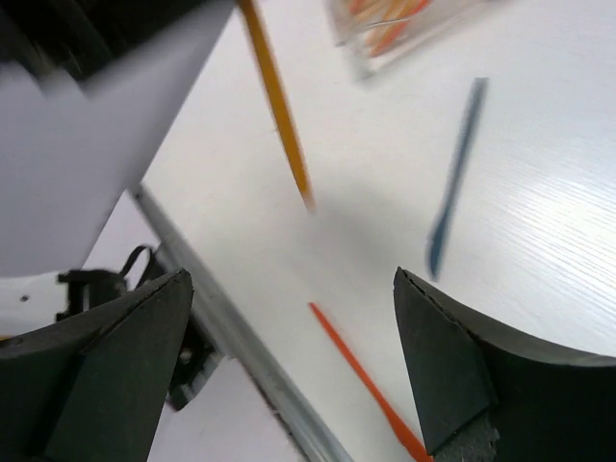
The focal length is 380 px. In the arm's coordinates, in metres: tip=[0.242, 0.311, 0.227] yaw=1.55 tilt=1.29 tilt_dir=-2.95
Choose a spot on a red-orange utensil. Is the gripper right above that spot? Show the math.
Red-orange utensil: pixel (356, 370)
Where the gripper would land: (453, 325)
Error right in the picture: about -0.093 m
Error up in the picture: about -0.036 m
Picture right, in the arm's axes = (cos(yaw), sin(yaw)) = (cos(1.55), sin(1.55)) = (0.021, 1.000)
Picture up, in the arm's axes = (-sin(yaw), cos(yaw)) = (-1.000, 0.021)
Move = error right * picture right + error up * picture up = -0.093 * (0.021, 1.000) + (-0.036) * (-1.000, 0.021) = (0.034, -0.094) m
Target = tip + move = (0.242, 0.311) + (0.034, -0.094) = (0.276, 0.217) m
Distance to move = sqrt(0.034^2 + (-0.094)^2) = 0.100 m
Lined up (within 0.02 m)? 0.100 >= 0.02, so no
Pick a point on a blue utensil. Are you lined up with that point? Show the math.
Blue utensil: pixel (454, 177)
Where the gripper would land: (453, 325)
Error right in the picture: about 0.018 m
Error up in the picture: about 0.128 m
Picture right, in the arm's axes = (cos(yaw), sin(yaw)) = (cos(1.55), sin(1.55)) = (0.021, 1.000)
Picture up, in the arm's axes = (-sin(yaw), cos(yaw)) = (-1.000, 0.021)
Move = error right * picture right + error up * picture up = 0.018 * (0.021, 1.000) + 0.128 * (-1.000, 0.021) = (-0.128, 0.021) m
Target = tip + move = (0.242, 0.311) + (-0.128, 0.021) = (0.114, 0.332) m
Distance to move = sqrt((-0.128)^2 + 0.021^2) = 0.130 m
Lined up (within 0.02 m)? 0.130 >= 0.02, so no
